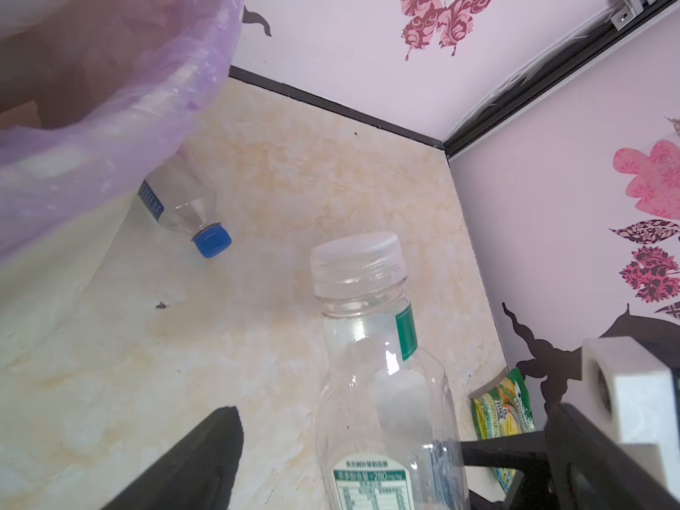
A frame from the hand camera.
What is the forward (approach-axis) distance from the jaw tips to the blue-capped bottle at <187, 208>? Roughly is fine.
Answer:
Approx. 24 centimeters.
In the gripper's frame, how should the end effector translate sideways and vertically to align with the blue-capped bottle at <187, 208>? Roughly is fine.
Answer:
You'd move 19 centimeters left and 4 centimeters down.
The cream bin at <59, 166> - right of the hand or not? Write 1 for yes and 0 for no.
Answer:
0
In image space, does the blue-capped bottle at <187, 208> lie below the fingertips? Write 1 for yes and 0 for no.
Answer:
0.
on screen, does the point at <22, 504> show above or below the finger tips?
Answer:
The point at <22, 504> appears below the finger tips in the image.
